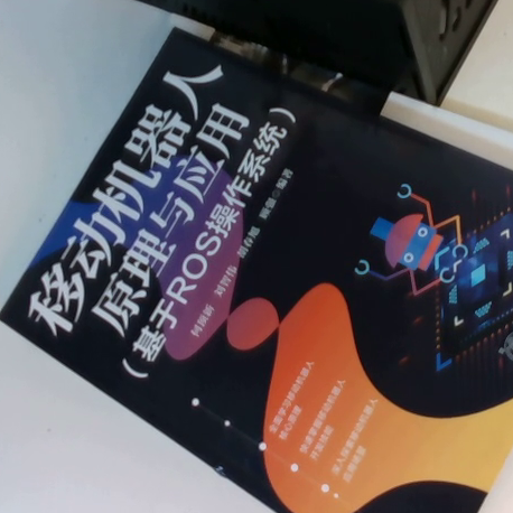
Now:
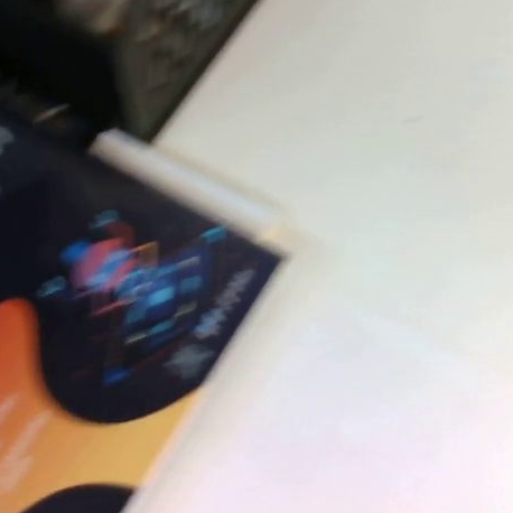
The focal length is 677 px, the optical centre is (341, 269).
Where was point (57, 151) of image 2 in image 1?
[353, 120]
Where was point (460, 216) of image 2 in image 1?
out of view
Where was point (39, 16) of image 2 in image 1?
out of view
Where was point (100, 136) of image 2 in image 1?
[390, 96]
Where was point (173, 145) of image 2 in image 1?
[470, 92]
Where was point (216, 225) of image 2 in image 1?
out of view
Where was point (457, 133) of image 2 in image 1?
out of view
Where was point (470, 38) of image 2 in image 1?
out of view
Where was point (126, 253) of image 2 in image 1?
[430, 230]
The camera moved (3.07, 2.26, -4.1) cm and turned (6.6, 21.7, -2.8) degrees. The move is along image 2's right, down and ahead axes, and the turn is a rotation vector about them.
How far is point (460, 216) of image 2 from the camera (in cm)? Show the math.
Match in image 1: out of view, so can't triangulate
Depth by eye ~ 38.5 cm
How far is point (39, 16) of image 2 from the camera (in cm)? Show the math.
Match in image 1: out of view, so can't triangulate
Depth by eye ~ 29.4 cm
